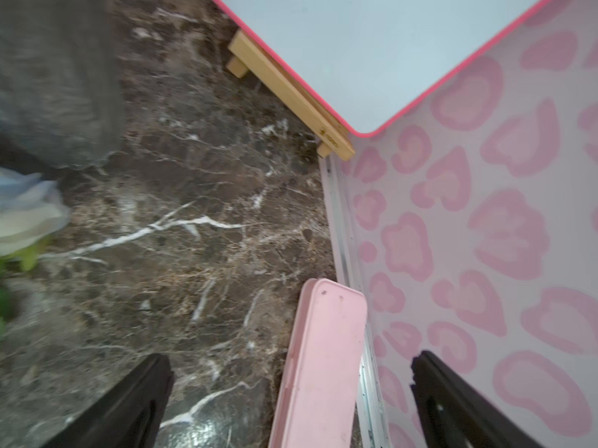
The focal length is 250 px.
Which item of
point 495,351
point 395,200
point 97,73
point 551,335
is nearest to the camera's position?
point 97,73

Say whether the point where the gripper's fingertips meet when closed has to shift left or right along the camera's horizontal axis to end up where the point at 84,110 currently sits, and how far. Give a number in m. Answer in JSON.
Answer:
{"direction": "left", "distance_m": 0.129}

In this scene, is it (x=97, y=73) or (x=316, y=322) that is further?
(x=316, y=322)

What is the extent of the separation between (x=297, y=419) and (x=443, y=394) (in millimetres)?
227

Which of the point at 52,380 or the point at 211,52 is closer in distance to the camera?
the point at 52,380

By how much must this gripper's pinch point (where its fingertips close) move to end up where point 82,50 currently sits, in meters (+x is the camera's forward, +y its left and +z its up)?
(0.021, 0.100, 0.129)

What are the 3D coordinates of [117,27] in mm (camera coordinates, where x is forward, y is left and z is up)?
(244, 183, 184)

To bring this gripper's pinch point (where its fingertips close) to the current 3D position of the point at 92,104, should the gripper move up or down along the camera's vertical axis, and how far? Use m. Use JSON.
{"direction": "up", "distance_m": 0.120}

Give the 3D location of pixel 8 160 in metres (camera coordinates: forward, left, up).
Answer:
(0.188, 0.231, 0.047)

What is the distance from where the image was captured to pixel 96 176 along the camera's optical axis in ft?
0.71

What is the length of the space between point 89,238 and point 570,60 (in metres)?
0.45

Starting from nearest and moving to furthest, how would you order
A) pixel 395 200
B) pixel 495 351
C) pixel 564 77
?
pixel 564 77 < pixel 495 351 < pixel 395 200

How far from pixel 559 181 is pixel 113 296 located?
1.370 feet

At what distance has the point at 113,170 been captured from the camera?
22.4 cm

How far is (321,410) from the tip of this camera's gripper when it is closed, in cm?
22.2

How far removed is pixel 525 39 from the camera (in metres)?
0.26

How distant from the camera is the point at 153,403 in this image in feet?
0.27

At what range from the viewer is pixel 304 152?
352 millimetres

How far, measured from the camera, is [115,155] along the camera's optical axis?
0.744 ft

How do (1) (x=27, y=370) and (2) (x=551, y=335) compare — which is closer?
(1) (x=27, y=370)

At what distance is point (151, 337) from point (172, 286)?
44 mm

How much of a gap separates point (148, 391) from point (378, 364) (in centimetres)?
42.7

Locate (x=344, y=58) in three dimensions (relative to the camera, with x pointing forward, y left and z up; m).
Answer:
(0.274, -0.049, 0.167)

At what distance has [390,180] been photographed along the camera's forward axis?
38.6 centimetres

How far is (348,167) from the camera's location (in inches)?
17.60

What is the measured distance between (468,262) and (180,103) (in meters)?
0.37

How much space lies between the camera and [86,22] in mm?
108
